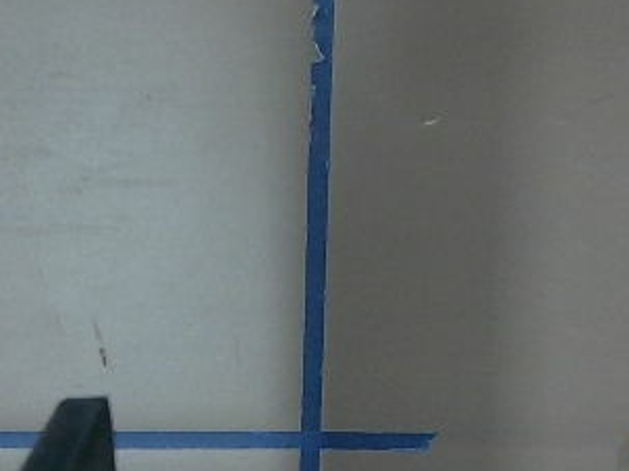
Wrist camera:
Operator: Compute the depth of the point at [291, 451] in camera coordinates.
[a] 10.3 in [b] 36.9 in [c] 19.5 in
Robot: c
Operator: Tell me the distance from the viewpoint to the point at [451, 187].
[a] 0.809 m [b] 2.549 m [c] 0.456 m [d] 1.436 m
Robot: c
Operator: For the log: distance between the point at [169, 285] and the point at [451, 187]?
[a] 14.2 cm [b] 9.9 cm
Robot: a
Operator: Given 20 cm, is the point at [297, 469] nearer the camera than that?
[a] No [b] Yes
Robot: a
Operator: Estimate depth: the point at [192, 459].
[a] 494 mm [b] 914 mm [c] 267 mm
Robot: a
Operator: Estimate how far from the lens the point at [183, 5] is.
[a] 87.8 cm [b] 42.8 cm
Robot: b
